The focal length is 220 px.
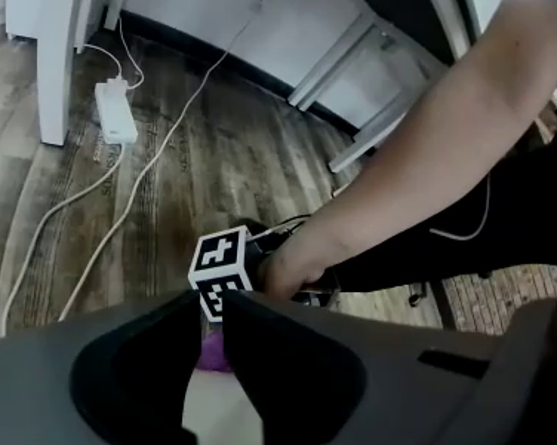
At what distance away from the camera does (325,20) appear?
2.974 ft

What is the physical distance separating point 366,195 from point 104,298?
43.0cm

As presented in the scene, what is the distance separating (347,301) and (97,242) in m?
0.78

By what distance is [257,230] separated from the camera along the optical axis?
653 mm

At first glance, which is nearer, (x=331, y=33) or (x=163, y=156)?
(x=163, y=156)

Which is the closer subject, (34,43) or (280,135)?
(34,43)

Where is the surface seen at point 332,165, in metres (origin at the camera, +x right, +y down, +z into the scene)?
(0.298, -0.298, 1.214)

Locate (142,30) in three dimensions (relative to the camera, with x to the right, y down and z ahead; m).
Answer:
(-0.543, -0.836, 0.631)

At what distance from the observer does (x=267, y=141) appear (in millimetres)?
913

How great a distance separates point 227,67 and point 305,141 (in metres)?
0.57

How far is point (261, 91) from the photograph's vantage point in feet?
3.71

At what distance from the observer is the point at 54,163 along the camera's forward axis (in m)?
0.31

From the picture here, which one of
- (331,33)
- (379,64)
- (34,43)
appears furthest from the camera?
(379,64)

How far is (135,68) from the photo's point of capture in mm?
570

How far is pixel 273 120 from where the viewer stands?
1041mm

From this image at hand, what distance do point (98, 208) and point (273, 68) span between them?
3.817 feet

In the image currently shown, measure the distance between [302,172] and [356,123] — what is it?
3.461 ft

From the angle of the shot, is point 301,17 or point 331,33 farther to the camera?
point 331,33

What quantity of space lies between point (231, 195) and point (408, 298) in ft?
3.61

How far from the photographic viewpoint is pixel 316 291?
277mm

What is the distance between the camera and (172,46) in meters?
0.76

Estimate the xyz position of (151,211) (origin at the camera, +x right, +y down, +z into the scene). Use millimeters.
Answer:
(-278, -18, 446)

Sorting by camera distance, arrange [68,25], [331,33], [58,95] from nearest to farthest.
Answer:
[68,25] → [58,95] → [331,33]
